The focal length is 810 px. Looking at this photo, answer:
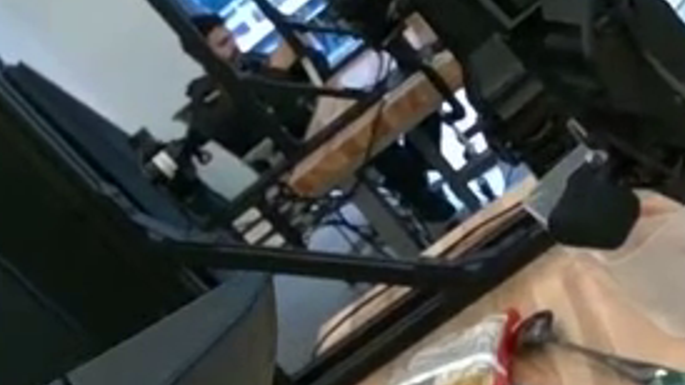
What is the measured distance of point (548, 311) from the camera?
2.092 ft

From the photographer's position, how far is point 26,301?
3.591 m

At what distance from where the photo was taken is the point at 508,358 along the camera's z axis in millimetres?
629

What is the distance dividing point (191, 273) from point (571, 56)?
1.521 ft

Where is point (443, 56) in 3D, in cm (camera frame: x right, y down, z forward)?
(21.5, -28.4, 168.7)

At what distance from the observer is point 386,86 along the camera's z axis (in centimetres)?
186.7

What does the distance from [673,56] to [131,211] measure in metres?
0.512

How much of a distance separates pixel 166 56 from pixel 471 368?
3272mm

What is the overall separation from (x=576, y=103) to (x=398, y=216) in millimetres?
1427

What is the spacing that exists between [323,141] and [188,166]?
1.025 feet

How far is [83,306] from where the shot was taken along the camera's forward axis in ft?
12.057

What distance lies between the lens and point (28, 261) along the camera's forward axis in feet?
11.996

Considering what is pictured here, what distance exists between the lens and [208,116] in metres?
2.892

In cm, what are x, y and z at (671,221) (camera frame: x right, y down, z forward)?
(21.7, 1.9, 51.6)

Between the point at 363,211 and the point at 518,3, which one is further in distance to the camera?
the point at 363,211

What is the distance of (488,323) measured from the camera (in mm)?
662

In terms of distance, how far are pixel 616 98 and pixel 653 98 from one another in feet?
0.086

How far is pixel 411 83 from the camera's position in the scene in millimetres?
1762

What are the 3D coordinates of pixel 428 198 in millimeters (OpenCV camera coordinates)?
(234, 16, 2154)
